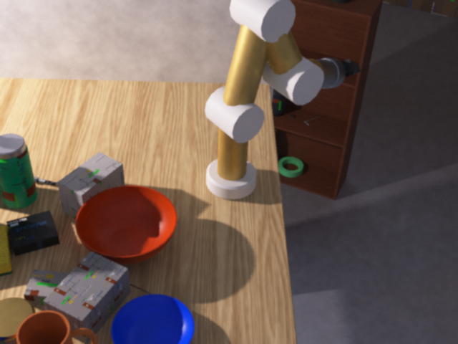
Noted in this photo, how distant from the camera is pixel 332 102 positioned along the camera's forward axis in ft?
8.331

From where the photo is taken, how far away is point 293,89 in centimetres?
116.0

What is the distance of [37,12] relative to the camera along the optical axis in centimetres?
150.9

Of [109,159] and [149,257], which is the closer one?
[149,257]

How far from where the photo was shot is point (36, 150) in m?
1.416

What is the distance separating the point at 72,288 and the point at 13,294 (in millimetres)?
138

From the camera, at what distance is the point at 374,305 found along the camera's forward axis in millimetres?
2231

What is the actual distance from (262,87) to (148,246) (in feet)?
1.971

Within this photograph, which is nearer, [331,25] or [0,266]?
[0,266]

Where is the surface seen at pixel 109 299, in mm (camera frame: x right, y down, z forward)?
(-197, 210, 1065)

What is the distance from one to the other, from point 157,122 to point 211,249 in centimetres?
41.5

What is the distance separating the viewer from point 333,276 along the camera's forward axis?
2324 millimetres

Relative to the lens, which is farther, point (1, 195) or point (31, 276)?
point (1, 195)

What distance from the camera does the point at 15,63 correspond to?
159.9 cm

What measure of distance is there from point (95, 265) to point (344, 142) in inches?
59.91

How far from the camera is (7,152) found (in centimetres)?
118.4

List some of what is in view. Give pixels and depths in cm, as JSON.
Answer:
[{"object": "box", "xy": [32, 233], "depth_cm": 119.6}]

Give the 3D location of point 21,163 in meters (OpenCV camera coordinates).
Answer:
(-0.390, -0.015, 1.208)
